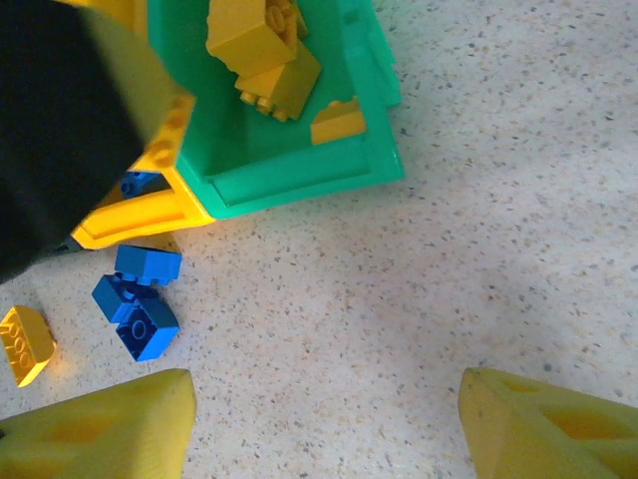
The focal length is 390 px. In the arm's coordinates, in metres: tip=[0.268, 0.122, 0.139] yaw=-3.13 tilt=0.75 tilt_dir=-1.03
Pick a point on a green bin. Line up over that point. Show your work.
Green bin: at (300, 170)
Spot straight below the gripper: (430, 345)
Offset right in the picture ≈ -0.054 m
Offset up in the picture ≈ 0.093 m
Picture right, in the arm's axes = (cos(yaw), sin(yaw)) = (cos(-3.13), sin(-3.13)) = (-1.000, -0.012)
Picture up, in the arm's axes = (-sin(yaw), cos(yaw)) = (0.012, -1.000)
Move = offset right · picture right + offset up · picture up = -0.054 · (-1.000, -0.012) + 0.093 · (0.012, -1.000) = (0.055, -0.092) m
New position = tip + move = (0.268, 0.122) + (0.055, -0.092) = (0.323, 0.030) m
Distance to move = √(0.055² + (-0.092)²) = 0.107 m
Lined up before the move (within 0.02 m)? 0.107 ≥ 0.02, so no
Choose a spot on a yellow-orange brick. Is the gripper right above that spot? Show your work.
Yellow-orange brick: at (25, 344)
Spot straight below the gripper: (430, 345)
Offset right in the picture ≈ -0.334 m
Offset up in the picture ≈ -0.007 m
Picture right, in the arm's axes = (cos(yaw), sin(yaw)) = (cos(-3.13), sin(-3.13)) = (-1.000, -0.012)
Picture up, in the arm's axes = (-sin(yaw), cos(yaw)) = (0.012, -1.000)
Move = offset right · picture right + offset up · picture up = -0.334 · (-1.000, -0.012) + (-0.007) · (0.012, -1.000) = (0.334, 0.011) m
New position = tip + move = (0.268, 0.122) + (0.334, 0.011) = (0.602, 0.133) m
Distance to move = √(0.334² + 0.011²) = 0.334 m
Lined up (within 0.02 m)? 0.334 ≥ 0.02, so no
